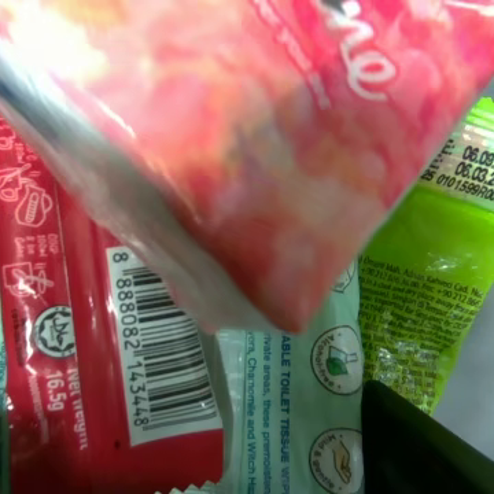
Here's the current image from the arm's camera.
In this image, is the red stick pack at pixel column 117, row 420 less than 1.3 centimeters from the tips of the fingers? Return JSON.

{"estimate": false}

